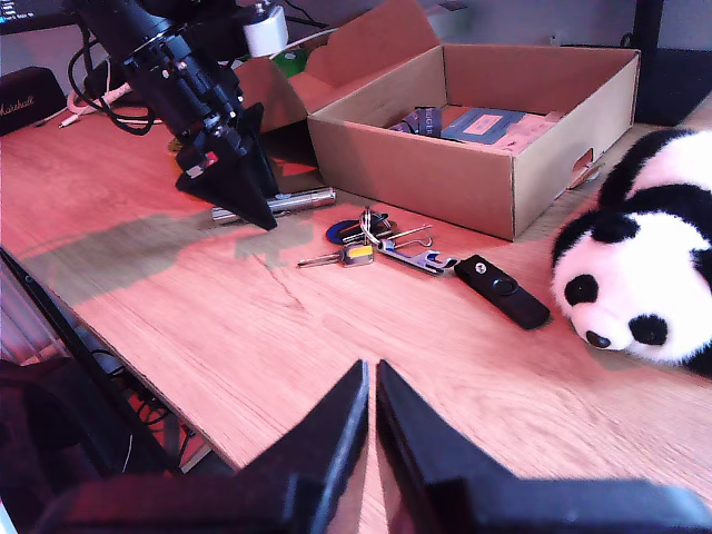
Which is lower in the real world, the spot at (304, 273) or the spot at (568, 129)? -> The spot at (304, 273)
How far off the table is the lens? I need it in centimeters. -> 22.6 centimetres
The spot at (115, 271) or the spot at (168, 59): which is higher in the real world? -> The spot at (168, 59)
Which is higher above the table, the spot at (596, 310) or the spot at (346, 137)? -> The spot at (346, 137)
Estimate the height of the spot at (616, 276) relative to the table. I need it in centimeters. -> 5.0 centimetres
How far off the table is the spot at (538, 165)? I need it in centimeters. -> 4.4 centimetres
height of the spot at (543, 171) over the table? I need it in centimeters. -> 3.5 centimetres
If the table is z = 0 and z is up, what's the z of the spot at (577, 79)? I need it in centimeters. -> 3.9 centimetres
